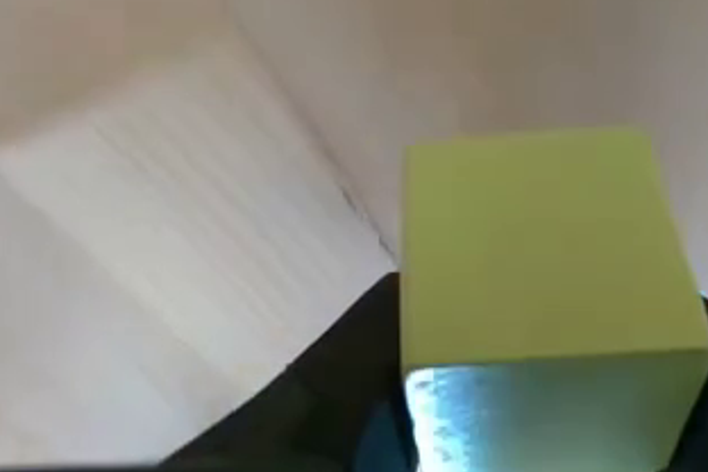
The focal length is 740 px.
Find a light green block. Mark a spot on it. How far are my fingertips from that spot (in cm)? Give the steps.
Where the fingertips would meet: pixel (519, 317), depth ≈ 10.9 cm
Light green block: pixel (545, 327), depth ≈ 7.4 cm
Forward = object depth − fingertip depth = 7.4 − 10.9 = -3.5 cm
Right of the fingertips ≈ -0.1 cm
Down from the fingertips ≈ -0.5 cm
Distance = √(forward² + right² + down²) = √((-3.5)² + (-0.1)² + (-0.5)²) = 3.5 cm
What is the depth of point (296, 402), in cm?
6.7
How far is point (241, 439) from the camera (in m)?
0.061
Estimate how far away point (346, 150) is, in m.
0.107
